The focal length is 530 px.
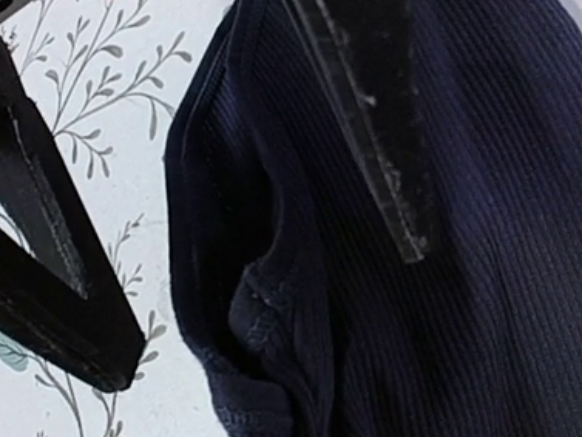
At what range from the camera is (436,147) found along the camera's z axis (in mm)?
127

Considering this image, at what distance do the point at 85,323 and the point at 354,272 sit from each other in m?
0.071

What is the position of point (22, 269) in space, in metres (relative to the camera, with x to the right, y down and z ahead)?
(-0.041, 0.008, 0.072)

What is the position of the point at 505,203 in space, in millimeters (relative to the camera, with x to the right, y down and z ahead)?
(52, -4, 121)

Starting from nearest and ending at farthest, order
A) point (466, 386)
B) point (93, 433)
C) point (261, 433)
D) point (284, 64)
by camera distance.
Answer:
point (261, 433), point (466, 386), point (284, 64), point (93, 433)

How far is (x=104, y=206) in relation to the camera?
17.7 centimetres

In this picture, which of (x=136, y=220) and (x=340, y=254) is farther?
(x=136, y=220)

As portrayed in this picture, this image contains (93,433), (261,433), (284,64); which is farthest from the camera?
(93,433)

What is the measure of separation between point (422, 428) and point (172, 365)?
3.09 inches

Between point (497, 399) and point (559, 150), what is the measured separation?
63mm

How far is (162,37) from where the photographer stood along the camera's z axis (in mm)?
177

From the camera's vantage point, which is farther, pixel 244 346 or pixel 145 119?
pixel 145 119

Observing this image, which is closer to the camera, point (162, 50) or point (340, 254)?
point (340, 254)

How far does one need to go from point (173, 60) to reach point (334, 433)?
13.0cm

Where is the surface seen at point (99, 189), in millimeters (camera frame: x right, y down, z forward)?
(-68, -10, 179)

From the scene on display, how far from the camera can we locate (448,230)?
12.5 cm

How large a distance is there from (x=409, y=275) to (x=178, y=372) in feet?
0.254

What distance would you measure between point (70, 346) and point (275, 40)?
0.335ft

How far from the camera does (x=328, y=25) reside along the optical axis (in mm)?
53

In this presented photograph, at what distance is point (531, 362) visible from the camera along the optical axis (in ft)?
0.374

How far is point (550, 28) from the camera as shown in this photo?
0.121m

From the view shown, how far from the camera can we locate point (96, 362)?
0.261ft

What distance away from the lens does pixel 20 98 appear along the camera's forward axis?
0.314ft
